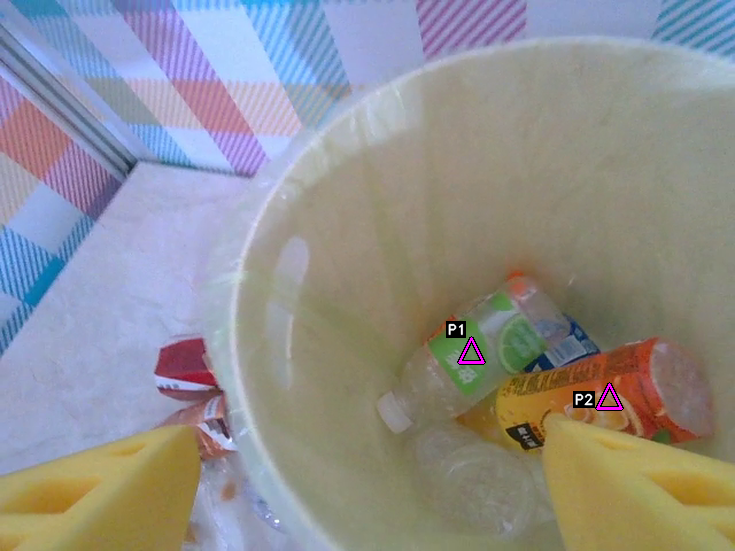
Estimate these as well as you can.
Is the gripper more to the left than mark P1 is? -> Yes.
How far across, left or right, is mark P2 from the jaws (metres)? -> I'd say 0.150 m right.
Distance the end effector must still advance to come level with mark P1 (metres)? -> Approx. 0.216 m.
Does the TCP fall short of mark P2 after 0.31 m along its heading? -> No.
